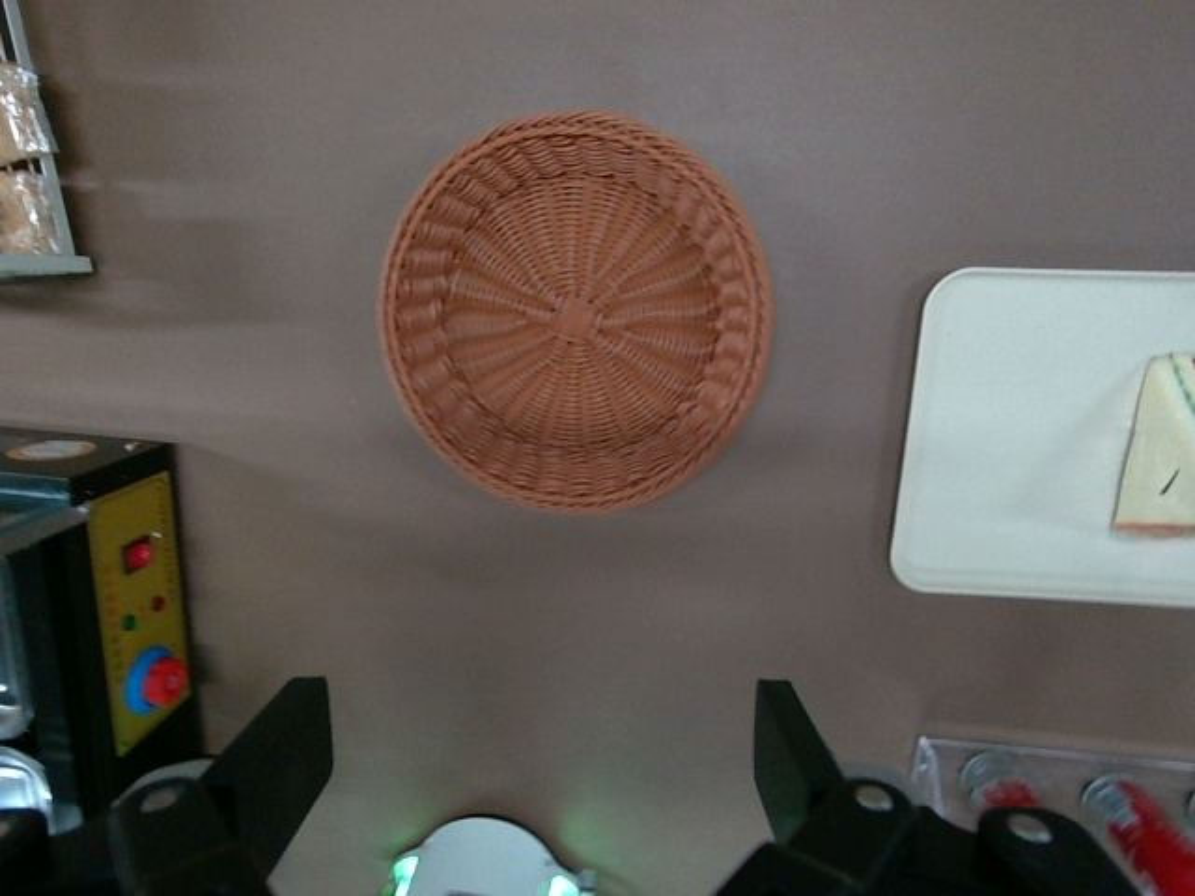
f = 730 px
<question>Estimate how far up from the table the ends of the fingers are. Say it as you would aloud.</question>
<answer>Forty-five centimetres</answer>
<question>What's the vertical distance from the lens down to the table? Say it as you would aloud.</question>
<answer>Fifty-nine centimetres</answer>
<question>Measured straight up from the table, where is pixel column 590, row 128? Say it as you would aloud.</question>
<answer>Six centimetres</answer>
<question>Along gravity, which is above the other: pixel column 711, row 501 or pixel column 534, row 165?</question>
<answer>Pixel column 534, row 165</answer>
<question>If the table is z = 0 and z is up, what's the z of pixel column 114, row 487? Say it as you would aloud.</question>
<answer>Eight centimetres</answer>
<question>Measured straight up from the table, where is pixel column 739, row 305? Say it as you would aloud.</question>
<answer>Four centimetres</answer>
